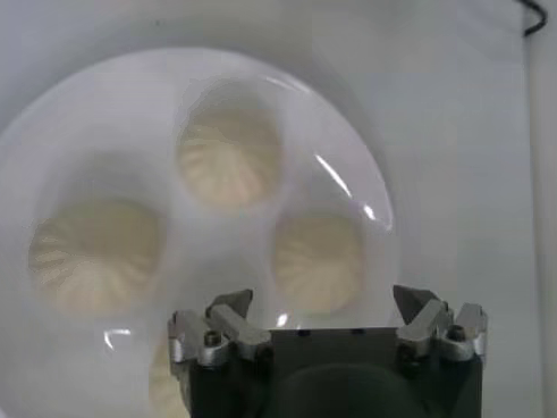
Distance between the spot at pixel (454,248) and the spot at pixel (276,243) please
(in cm) Format: JSON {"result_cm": 18.6}
Distance between the spot at pixel (160,36) and the spot at pixel (507,289) please
(in cm) Format: JSON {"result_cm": 41.4}
Distance between the spot at pixel (314,292) and the spot at pixel (549,22) please
(in cm) Format: JSON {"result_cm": 42.0}
Would you say the spot at pixel (160,36) lies more than 79 cm from where the camera is? Format: JSON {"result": false}
Between the spot at pixel (314,292) and the spot at pixel (507,289), what's closest to the camera? Format: JSON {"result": "spot at pixel (314,292)"}
What depth would a depth sensor at the camera report for the spot at pixel (454,248), in cm? Format: JSON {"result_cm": 36.5}
Say whether the spot at pixel (276,243) sits closer to the lens than the spot at pixel (523,30) does. Format: JSON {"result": true}
